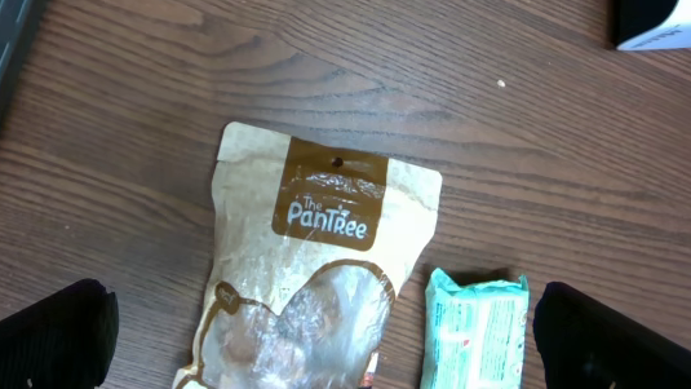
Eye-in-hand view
[request] Scrolling through this picture from its lower end, which of the packet at (475,313) or the Pantree pouch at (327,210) do you come across first?
A) the Pantree pouch
B) the packet
[reply] B)
[request] Setting something down next to the Pantree pouch but not between the Pantree pouch and the packet at (475,313), which side of the Pantree pouch should it go, right or left?
A) right
B) left
[reply] B)
[request] Reading the photo as a north-up map, which of the packet at (475,313) or the Pantree pouch would you reach first when walking in from its northern edge?
A) the Pantree pouch
B) the packet
[reply] A)
[request] To push the packet at (475,313) off the nearer of the photo's left and right edges, which side of it do I poke, left or right?
A) right
B) left
[reply] B)
